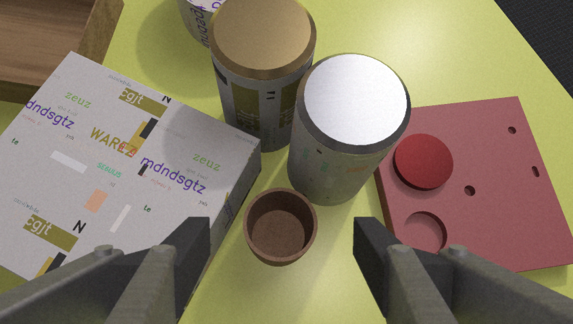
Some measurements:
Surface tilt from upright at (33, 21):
90°
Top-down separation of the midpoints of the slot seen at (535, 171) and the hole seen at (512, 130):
3.9 cm
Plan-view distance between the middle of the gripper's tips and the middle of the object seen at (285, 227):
3.0 cm
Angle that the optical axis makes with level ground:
69°
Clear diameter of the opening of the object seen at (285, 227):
4.5 cm
